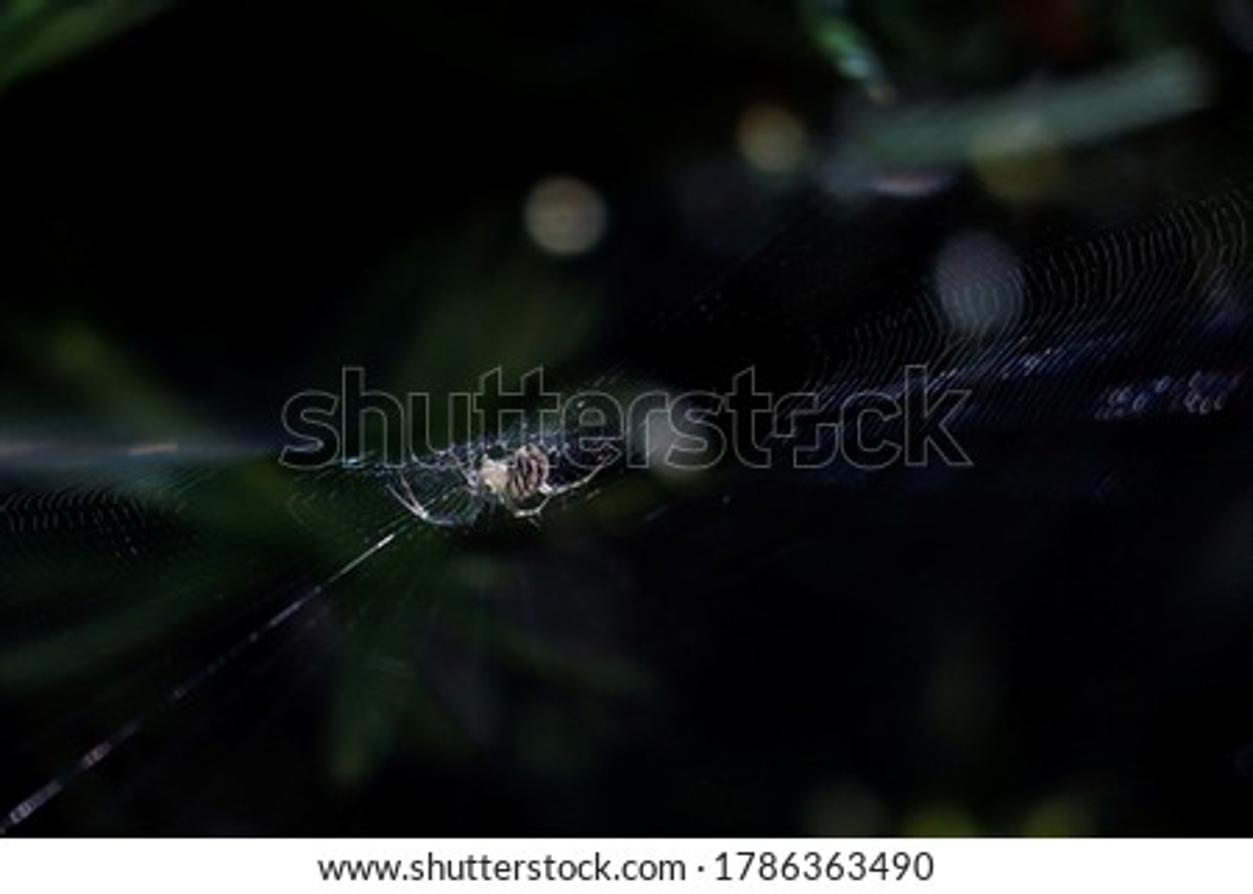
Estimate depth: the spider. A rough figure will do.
Depth: 176 mm.
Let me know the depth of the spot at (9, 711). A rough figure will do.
129 mm from the camera.
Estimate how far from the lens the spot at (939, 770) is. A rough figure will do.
About 131 mm from the camera.
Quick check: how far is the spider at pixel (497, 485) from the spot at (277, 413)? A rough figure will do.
About 49 mm.
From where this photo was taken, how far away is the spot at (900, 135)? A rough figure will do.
116 mm or so.
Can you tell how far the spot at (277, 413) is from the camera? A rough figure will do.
Roughly 128 mm.
